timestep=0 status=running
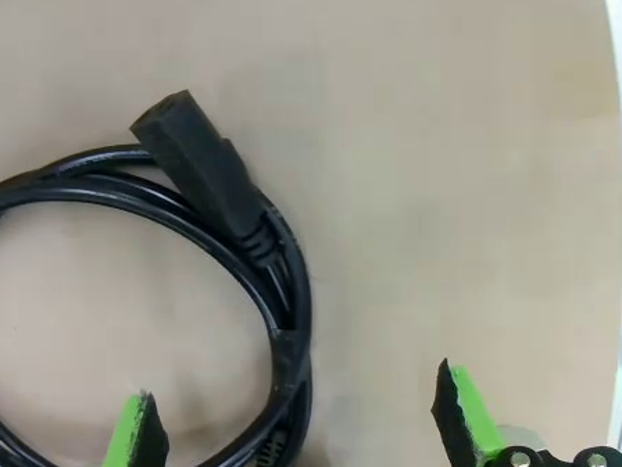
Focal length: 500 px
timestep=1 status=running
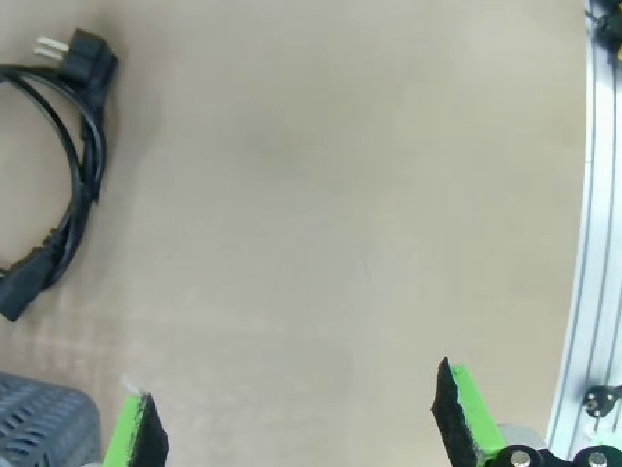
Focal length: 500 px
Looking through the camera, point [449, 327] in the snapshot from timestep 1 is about 31 centimetres away.
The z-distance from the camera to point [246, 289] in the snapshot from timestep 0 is 16 centimetres.
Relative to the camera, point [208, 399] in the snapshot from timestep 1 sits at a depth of 30 centimetres.
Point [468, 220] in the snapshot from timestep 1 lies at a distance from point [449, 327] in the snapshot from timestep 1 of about 7 centimetres.
